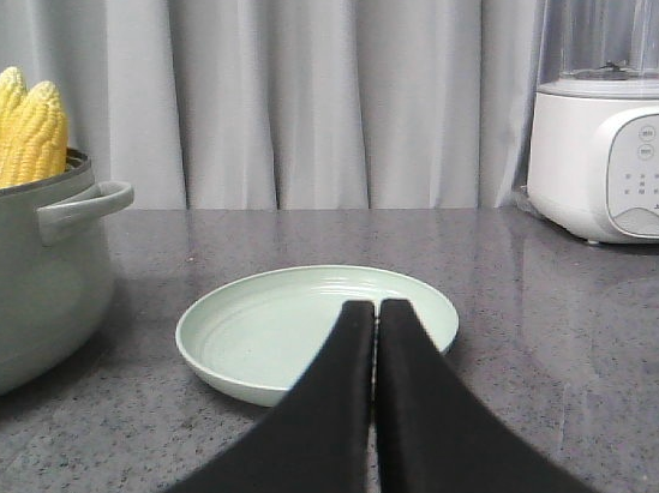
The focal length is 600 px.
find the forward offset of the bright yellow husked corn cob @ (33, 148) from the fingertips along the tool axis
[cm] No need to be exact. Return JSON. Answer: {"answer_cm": 31}
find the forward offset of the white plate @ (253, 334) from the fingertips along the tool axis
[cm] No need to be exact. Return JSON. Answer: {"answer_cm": 28}
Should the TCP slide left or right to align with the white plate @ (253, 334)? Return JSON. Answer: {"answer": "left"}
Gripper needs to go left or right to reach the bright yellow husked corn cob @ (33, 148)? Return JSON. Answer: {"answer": "left"}
